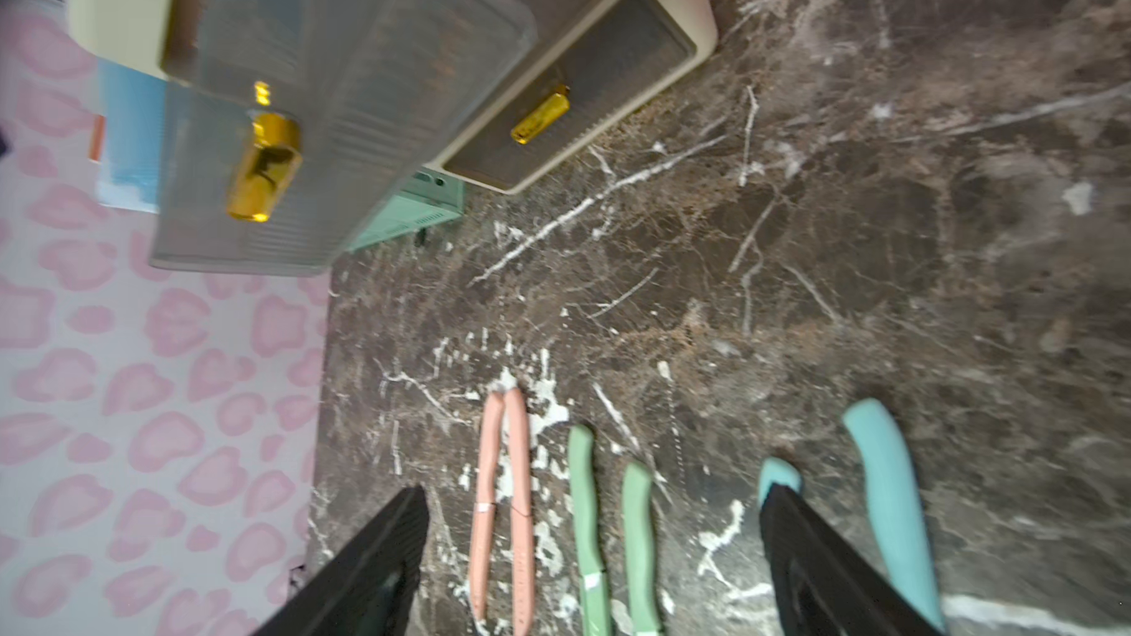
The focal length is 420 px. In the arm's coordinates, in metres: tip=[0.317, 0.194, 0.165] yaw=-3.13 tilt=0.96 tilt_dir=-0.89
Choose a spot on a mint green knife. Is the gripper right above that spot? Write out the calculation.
Mint green knife: at (593, 588)
Spot straight below the gripper: (802, 443)
Offset right in the image ≈ -0.135 m
Offset up in the image ≈ -0.095 m
Image right, in the arm's axes = (cos(yaw), sin(yaw)) = (cos(-3.13), sin(-3.13)) = (-1.000, -0.012)
Image up, in the arm's axes = (-sin(yaw), cos(yaw)) = (0.012, -1.000)
Move = offset right × image right + offset up × image up = -0.135 × (-1.000, -0.012) + (-0.095) × (0.012, -1.000) = (0.134, 0.097) m
Target = tip + move = (0.317, 0.194) + (0.134, 0.097) = (0.451, 0.291) m
Length of the move = √(0.134² + 0.097²) = 0.165 m
Lined up (within 0.02 m)? 0.165 ≥ 0.02, so no
